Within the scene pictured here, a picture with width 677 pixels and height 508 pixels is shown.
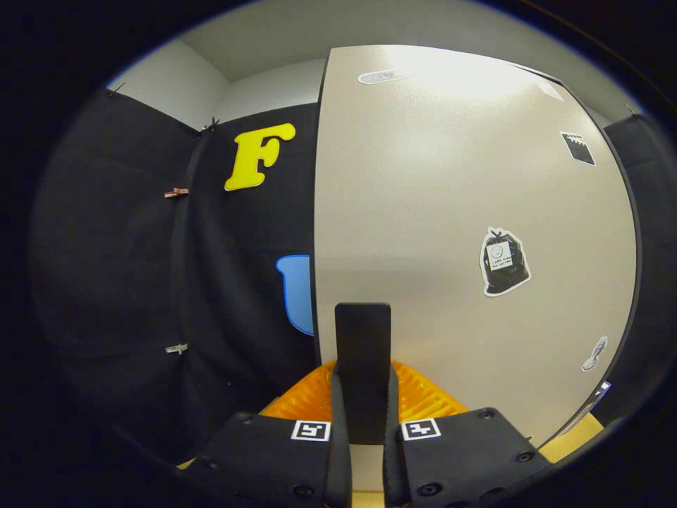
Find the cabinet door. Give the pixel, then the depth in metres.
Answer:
(445, 212), 0.150 metres

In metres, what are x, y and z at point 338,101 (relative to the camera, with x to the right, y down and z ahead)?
(-0.005, -0.176, 0.182)

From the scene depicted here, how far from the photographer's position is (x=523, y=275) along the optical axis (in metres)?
0.130

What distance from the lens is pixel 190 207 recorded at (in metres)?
0.736

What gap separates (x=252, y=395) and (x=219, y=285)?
0.511m

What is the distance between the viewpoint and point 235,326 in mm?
706

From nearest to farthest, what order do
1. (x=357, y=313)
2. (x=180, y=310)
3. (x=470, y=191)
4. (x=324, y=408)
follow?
(x=324, y=408)
(x=357, y=313)
(x=470, y=191)
(x=180, y=310)

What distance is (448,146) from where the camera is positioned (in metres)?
0.152

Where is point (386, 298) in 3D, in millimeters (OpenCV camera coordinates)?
(33, 35, 152)

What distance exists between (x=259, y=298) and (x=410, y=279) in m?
0.687

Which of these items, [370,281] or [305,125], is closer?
[370,281]

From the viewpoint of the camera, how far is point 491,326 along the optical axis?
0.436 feet

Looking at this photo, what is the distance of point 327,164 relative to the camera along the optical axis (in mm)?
175

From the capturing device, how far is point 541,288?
12.4 cm

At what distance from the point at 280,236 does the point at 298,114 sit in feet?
2.004

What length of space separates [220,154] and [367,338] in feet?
3.291

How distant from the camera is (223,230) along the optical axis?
0.747 metres

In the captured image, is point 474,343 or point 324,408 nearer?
point 324,408
